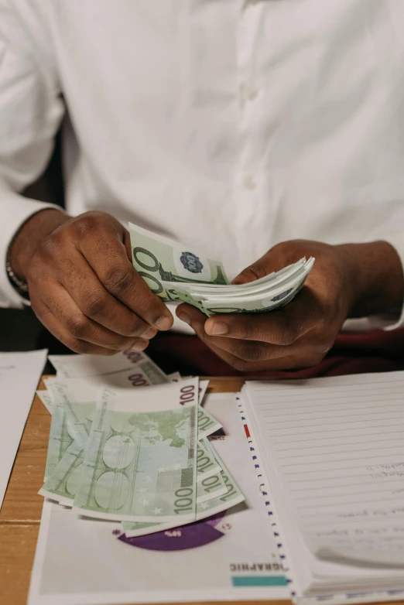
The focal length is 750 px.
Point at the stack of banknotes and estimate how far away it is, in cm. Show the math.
Pixel: (131, 444)
Edge pixels: (49, 377), (218, 512)
Span in the image = √((218 − 49)² + (512 − 377)²) = 216 px
True span ≈ 16.0 cm
Distance = focal length × true span / span in the image = 750 × 16.0 / 216 = 55.6 cm
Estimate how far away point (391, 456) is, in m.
0.53
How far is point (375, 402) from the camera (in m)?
0.59
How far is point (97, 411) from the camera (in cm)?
59.6
